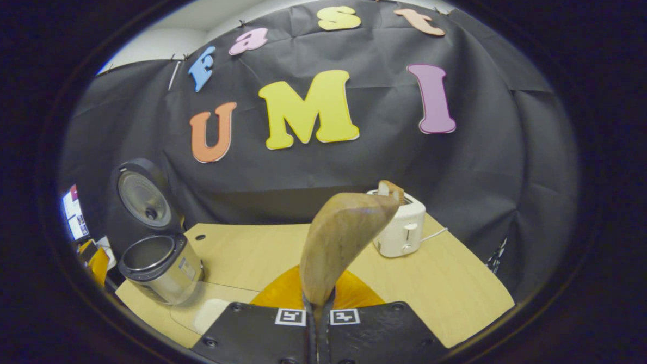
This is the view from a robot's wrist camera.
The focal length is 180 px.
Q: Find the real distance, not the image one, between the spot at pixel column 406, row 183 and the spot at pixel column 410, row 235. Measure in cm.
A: roughly 27.4 centimeters
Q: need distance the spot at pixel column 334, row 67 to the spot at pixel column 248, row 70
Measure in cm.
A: roughly 40.5 centimeters
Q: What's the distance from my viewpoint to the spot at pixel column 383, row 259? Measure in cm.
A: roughly 42.2 centimeters
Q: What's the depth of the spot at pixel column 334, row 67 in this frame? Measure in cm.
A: roughly 54.6 centimeters
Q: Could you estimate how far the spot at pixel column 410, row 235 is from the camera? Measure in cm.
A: roughly 38.6 centimeters
